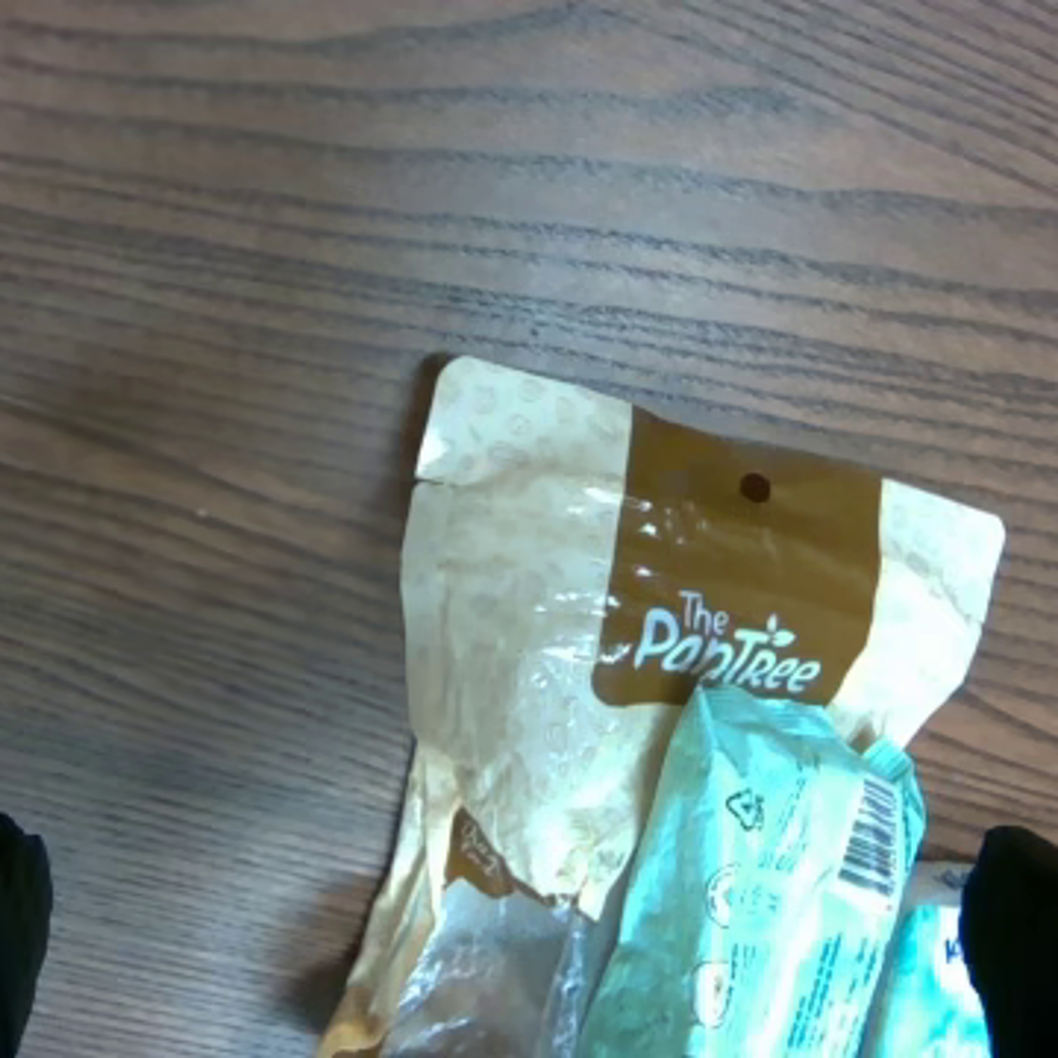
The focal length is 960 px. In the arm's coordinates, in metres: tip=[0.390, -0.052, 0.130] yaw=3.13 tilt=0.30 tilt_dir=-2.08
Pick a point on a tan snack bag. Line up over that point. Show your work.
Tan snack bag: pixel (648, 559)
Going straight down, the gripper lands at: (418, 597)
Offset right in the image ≈ 0.048 m
Offset up in the image ≈ 0.008 m
Image right, in the arm's axes = (cos(yaw), sin(yaw)) = (cos(3.13), sin(3.13)) = (-1.000, 0.012)
Image up, in the arm's axes = (-sin(yaw), cos(yaw)) = (-0.012, -1.000)
Move = offset right * image right + offset up * image up = 0.048 * (-1.000, 0.012) + 0.008 * (-0.012, -1.000) = (-0.048, -0.007) m
New position = tip + move = (0.390, -0.052) + (-0.048, -0.007) = (0.342, -0.059) m
Distance to move = sqrt((-0.048)^2 + (-0.007)^2) = 0.049 m
Lined up before moving (within 0.02 m)? 0.049 >= 0.02, so no
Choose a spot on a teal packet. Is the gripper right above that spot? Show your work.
Teal packet: pixel (777, 850)
Going straight down, the gripper lands at: (418, 597)
Offset right in the image ≈ 0.074 m
Offset up in the image ≈ -0.052 m
Image right, in the arm's axes = (cos(yaw), sin(yaw)) = (cos(3.13), sin(3.13)) = (-1.000, 0.012)
Image up, in the arm's axes = (-sin(yaw), cos(yaw)) = (-0.012, -1.000)
Move = offset right * image right + offset up * image up = 0.074 * (-1.000, 0.012) + (-0.052) * (-0.012, -1.000) = (-0.073, 0.053) m
New position = tip + move = (0.390, -0.052) + (-0.073, 0.053) = (0.317, 0.001) m
Distance to move = sqrt((-0.073)^2 + 0.053^2) = 0.090 m
Lined up (within 0.02 m)? 0.090 >= 0.02, so no
